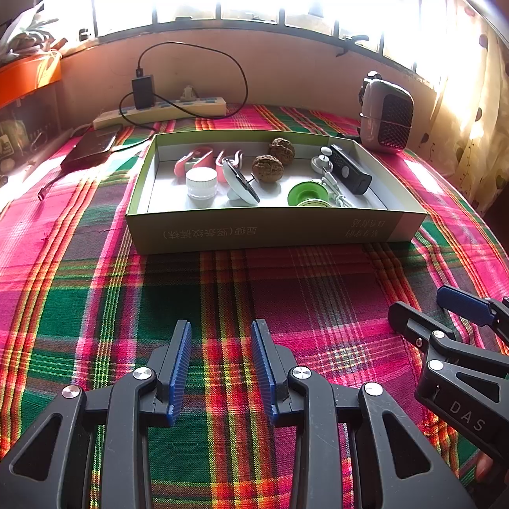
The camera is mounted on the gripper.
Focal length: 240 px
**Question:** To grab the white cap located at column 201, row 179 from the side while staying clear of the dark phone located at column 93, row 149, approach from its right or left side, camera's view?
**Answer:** right

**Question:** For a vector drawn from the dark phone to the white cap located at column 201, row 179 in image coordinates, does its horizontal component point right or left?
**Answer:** right

